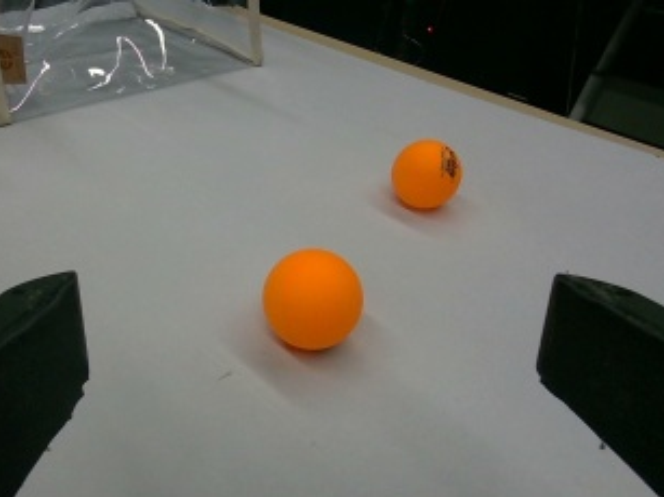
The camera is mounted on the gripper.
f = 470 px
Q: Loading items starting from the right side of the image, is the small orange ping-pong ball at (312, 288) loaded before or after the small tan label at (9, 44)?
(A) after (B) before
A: B
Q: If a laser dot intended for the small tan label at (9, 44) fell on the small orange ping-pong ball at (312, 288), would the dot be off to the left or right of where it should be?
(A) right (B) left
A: A
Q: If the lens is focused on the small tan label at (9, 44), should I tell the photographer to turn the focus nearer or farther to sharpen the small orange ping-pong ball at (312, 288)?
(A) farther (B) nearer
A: B
